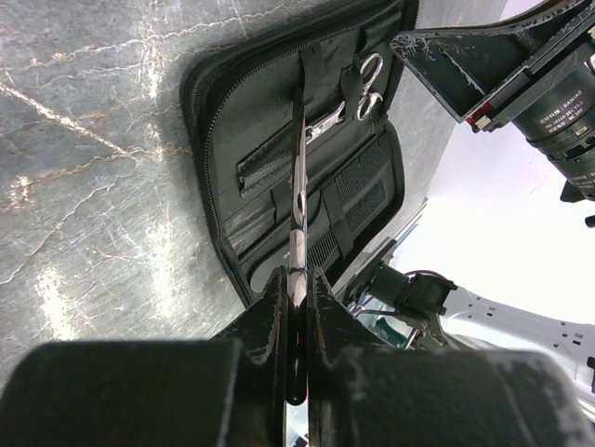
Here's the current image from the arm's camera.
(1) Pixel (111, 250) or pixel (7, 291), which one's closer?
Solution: Pixel (7, 291)
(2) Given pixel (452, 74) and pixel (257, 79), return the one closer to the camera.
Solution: Pixel (257, 79)
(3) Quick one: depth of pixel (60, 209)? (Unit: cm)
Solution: 13.4 cm
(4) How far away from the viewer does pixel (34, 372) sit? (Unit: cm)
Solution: 3.2 cm
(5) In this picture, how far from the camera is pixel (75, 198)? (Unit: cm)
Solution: 13.6 cm
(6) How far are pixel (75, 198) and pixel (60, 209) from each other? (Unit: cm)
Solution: 0.6 cm
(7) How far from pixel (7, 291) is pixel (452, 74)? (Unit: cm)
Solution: 29.1 cm
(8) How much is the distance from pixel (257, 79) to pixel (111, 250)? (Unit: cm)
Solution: 10.4 cm
